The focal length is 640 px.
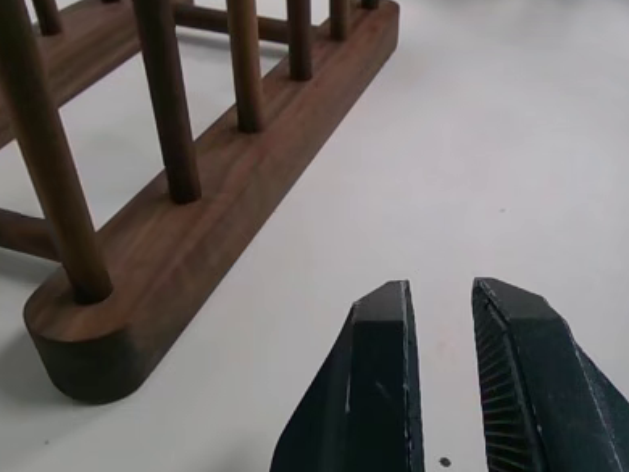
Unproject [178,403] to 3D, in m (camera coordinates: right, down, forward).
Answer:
(-0.029, 0.036, 0.140)

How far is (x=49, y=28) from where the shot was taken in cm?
24.6

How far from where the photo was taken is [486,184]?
202mm

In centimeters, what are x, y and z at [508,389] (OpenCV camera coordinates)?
(2.2, 1.7, 7.1)

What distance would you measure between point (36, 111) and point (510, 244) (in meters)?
0.124

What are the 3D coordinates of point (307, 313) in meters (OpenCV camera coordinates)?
(-0.002, 0.019, 0.159)

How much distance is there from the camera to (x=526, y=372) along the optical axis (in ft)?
0.225

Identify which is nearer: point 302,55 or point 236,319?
point 236,319

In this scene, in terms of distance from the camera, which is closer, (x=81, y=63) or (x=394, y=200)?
(x=394, y=200)

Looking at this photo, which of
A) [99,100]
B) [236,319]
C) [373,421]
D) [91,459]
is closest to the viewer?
[373,421]

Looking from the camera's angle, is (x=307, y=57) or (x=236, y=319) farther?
(x=307, y=57)

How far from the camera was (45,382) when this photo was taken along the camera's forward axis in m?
0.145

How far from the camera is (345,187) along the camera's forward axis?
0.201 meters

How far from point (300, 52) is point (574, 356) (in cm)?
16.4

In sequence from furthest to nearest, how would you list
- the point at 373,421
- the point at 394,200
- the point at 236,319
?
the point at 394,200 → the point at 236,319 → the point at 373,421

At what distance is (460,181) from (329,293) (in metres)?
0.067

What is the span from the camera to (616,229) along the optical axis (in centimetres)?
18.3

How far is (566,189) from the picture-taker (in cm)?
19.9

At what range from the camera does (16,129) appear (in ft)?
0.372

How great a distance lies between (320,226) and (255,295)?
0.033 metres

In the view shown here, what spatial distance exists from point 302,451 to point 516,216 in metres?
0.140

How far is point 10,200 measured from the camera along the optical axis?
0.196 meters

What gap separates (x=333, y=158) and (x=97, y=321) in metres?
0.105
